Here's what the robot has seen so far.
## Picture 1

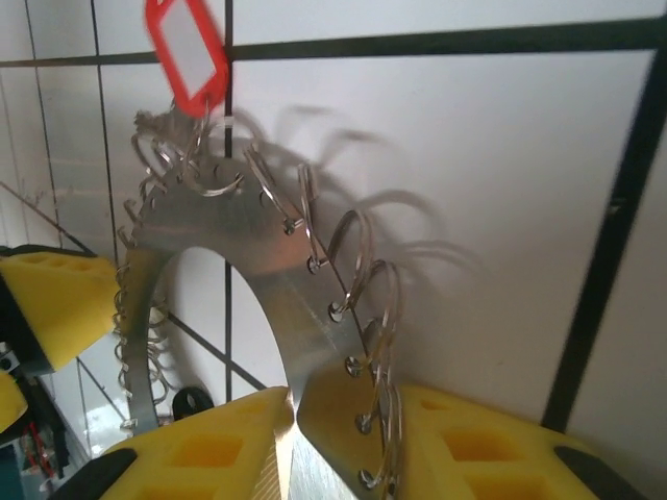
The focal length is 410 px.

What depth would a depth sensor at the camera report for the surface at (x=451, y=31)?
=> 7.1 cm
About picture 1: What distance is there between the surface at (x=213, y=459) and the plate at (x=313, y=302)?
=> 3.8 cm
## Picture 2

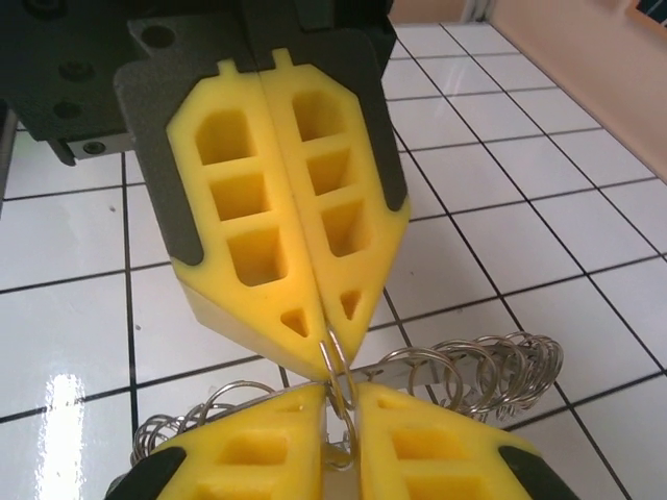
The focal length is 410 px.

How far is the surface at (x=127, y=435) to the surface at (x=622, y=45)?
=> 72.1 cm
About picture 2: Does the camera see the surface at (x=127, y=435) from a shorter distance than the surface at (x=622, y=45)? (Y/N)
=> Y
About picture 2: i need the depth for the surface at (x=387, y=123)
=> 9.0 cm
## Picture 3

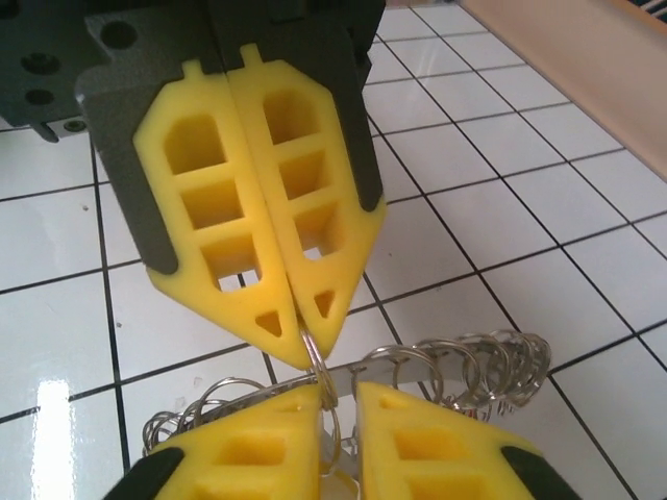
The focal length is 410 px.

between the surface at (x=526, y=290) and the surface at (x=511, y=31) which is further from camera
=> The surface at (x=511, y=31)
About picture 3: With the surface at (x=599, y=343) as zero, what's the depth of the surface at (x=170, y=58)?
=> -26.2 cm
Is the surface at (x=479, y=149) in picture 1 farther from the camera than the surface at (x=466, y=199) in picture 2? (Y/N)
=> N
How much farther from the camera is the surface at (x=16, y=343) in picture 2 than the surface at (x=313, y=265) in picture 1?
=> 18.9 cm
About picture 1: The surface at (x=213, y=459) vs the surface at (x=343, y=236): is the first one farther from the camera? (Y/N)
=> N
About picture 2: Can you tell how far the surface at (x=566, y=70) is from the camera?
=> 63.5 cm
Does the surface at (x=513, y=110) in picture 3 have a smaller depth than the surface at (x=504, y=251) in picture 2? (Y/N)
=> N
